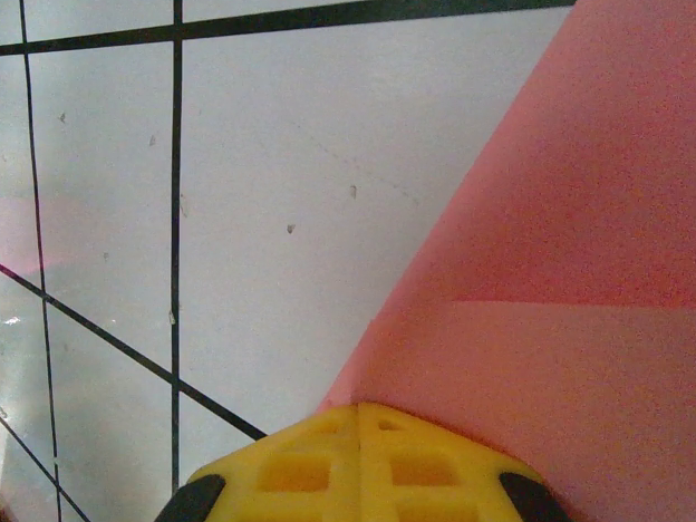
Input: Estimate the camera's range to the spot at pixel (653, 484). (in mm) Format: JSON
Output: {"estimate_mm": 62}
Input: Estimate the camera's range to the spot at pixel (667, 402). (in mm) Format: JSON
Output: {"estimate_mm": 60}
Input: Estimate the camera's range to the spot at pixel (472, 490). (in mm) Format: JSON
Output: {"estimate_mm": 58}
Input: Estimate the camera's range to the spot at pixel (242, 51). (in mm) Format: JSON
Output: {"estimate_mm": 100}
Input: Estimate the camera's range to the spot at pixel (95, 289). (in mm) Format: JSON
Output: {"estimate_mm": 161}
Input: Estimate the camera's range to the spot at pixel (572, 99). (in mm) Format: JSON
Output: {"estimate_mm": 62}
